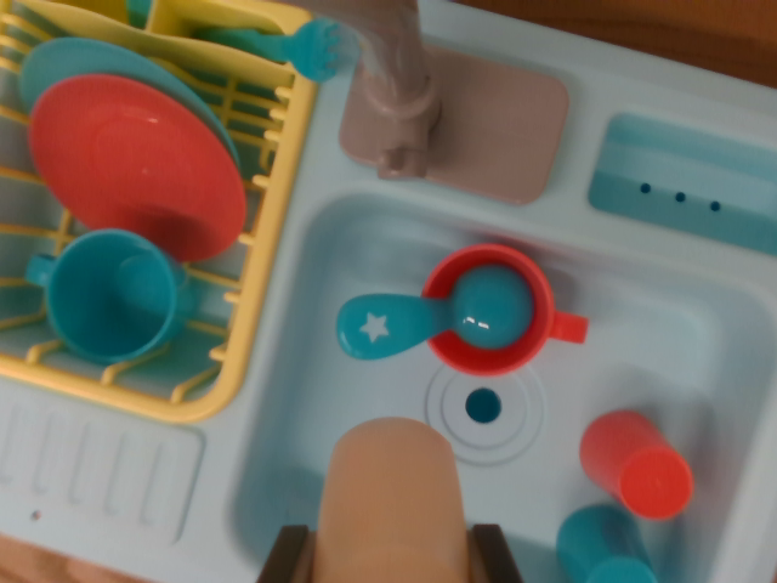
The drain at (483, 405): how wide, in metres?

Approx. 0.017m

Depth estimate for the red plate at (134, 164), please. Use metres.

Approx. 0.340m

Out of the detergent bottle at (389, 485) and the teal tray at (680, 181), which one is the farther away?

The teal tray

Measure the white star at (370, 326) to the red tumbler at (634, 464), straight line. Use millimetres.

Approx. 124mm

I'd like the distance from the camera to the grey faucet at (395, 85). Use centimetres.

Approx. 23.1cm

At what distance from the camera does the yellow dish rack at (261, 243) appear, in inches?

Approx. 12.0in

